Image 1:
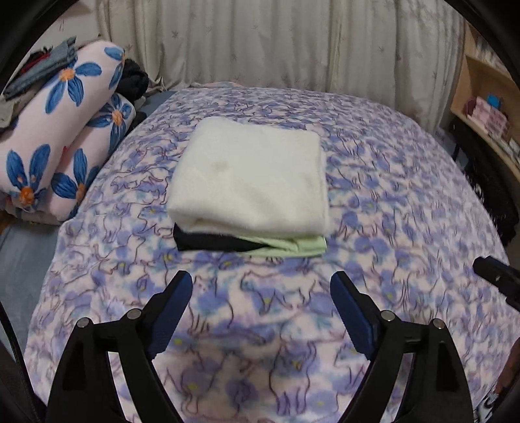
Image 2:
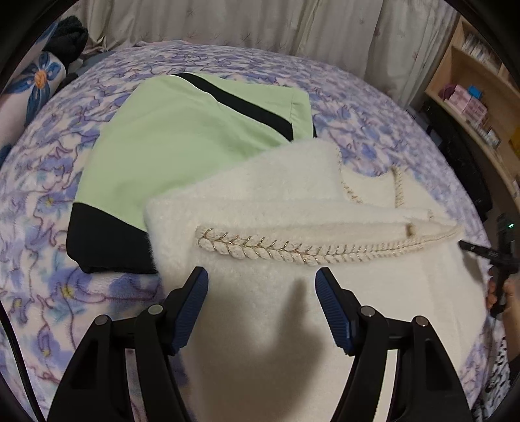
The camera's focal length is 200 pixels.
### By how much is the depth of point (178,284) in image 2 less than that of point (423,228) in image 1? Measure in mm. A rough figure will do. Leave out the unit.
261

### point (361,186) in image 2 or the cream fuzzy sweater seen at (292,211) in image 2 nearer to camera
cream fuzzy sweater seen at (292,211) in image 2

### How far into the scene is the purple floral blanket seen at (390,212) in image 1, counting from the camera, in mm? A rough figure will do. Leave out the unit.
405

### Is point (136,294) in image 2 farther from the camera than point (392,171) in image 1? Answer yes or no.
No.

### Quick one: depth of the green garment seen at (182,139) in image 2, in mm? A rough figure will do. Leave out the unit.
191

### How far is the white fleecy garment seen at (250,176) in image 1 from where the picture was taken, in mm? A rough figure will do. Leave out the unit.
337

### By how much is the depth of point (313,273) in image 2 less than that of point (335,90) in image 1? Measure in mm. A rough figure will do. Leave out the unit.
866

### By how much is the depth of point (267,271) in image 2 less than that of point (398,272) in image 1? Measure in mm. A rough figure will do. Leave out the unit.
176

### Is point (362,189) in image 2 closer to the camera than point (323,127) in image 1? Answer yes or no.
Yes.

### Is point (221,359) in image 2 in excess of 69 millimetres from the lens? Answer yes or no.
Yes.

